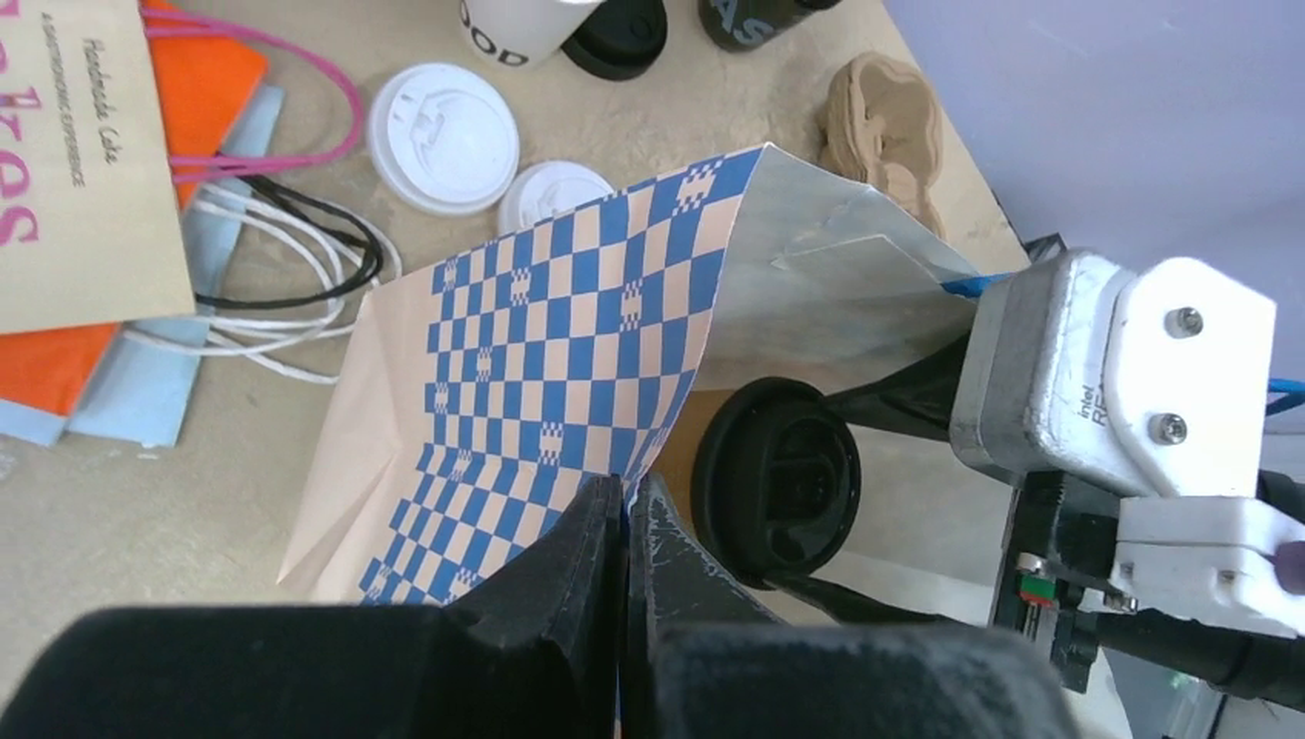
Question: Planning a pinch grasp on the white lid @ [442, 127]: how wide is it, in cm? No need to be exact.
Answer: 9 centimeters

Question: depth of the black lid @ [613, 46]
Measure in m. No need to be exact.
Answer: 0.46 meters

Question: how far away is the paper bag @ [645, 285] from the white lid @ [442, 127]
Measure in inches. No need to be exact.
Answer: 11 inches

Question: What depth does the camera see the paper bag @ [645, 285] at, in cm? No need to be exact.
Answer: 16 centimeters

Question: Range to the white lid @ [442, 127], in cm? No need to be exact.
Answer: 39 centimeters

